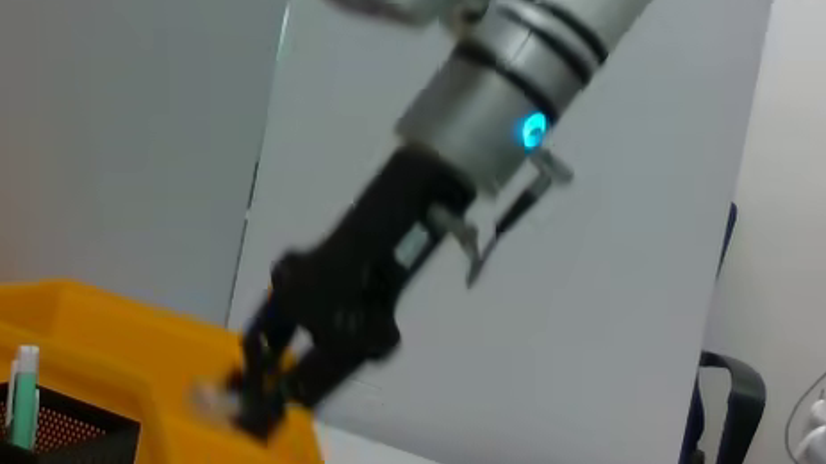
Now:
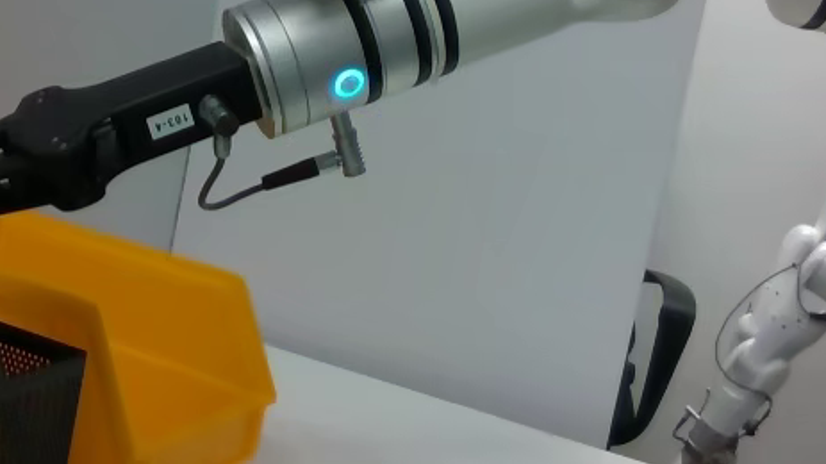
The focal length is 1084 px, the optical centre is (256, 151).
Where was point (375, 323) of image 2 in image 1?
[428, 403]
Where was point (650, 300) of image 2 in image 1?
[717, 385]
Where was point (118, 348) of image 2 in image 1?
[172, 423]
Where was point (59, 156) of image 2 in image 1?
moved
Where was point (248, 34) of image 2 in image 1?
moved
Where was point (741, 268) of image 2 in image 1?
[812, 353]
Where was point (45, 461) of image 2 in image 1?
out of view
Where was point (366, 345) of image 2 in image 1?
[419, 425]
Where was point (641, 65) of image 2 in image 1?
[691, 148]
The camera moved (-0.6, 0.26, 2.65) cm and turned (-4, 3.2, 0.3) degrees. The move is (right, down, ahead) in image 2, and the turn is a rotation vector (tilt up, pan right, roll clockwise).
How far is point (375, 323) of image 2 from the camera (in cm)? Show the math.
Match in image 1: (428, 403)
Lens distortion: small
With the camera's turn undone = (428, 403) rotated by (4, -3.2, -0.3) degrees = (366, 322)
Shift in x = 366 - 375 = -9 px, too small to triangulate
Estimated depth: about 93.5 cm
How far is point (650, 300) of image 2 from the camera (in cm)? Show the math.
Match in image 1: (717, 385)
Lens distortion: small
With the camera's turn undone = (717, 385) rotated by (4, -3.2, -0.3) degrees = (643, 301)
Shift in x = 643 - 650 = -7 px, too small to triangulate
Estimated depth: about 228.0 cm
